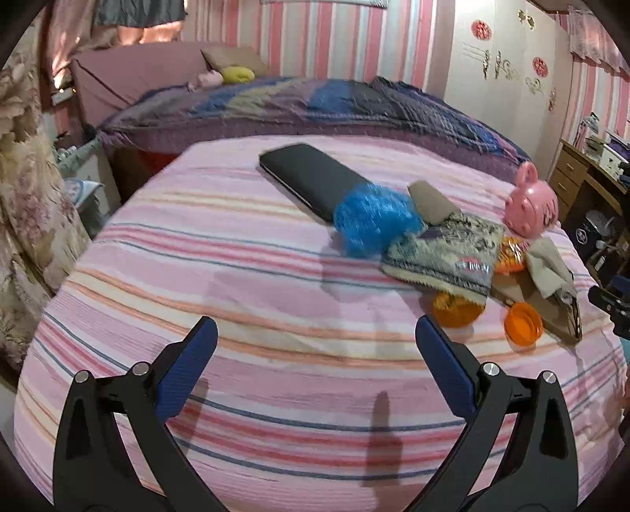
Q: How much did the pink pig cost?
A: The photo can't tell me that.
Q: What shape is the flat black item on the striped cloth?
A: A rectangle with rounded corners.
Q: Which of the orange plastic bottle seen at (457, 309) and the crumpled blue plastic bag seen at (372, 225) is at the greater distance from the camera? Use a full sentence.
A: Looking at the orange plastic bottle seen at (457, 309) and the crumpled blue plastic bag seen at (372, 225), the one further back is the crumpled blue plastic bag.
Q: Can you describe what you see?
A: My two black gripper fingers are over a striped cloth holding a cluster of small items, with a bed, a pale wardrobe and a wooden desk in the room behind.
